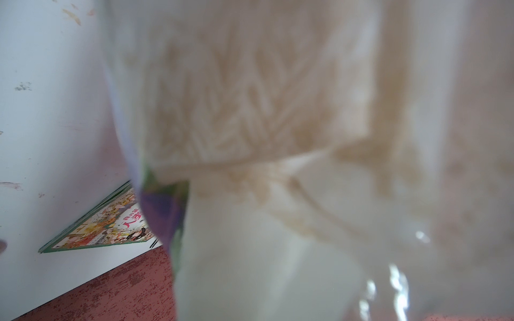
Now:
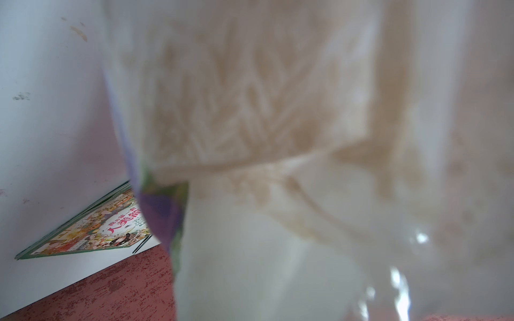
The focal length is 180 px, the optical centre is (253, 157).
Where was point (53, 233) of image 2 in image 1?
[71, 227]
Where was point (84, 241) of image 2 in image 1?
[102, 235]
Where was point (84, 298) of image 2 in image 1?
[108, 291]
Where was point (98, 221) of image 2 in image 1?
[113, 215]
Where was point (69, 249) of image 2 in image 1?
[88, 244]
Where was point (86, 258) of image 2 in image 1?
[106, 252]
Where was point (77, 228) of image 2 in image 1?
[93, 222]
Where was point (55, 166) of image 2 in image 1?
[65, 160]
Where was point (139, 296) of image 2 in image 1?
[158, 289]
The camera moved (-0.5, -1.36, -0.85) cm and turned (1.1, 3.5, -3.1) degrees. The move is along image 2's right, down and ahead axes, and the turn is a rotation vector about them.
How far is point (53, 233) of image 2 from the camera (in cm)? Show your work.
Match in image 1: (71, 227)
Lens distortion: small
Corrected for the turn = (71, 227) rotated by (-1.1, -3.5, 3.1) degrees = (42, 225)
Disparity in x = 42 - 53 = -11 px
Pixels from centre = 42 - 253 = -211 px
Depth = (focal length × move right - pixels from centre × move ahead) / disparity = (180 × (-0.5) - (-211) × (-0.85)) / (-11) = (-90 - 179.35) / (-11) = -269.35 / (-11) = 24.5 cm
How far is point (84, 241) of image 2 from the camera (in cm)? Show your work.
Match in image 1: (102, 235)
Lens distortion: small, but non-square pixels can throw off triangulation
Depth by eye ≈ 30.3 cm
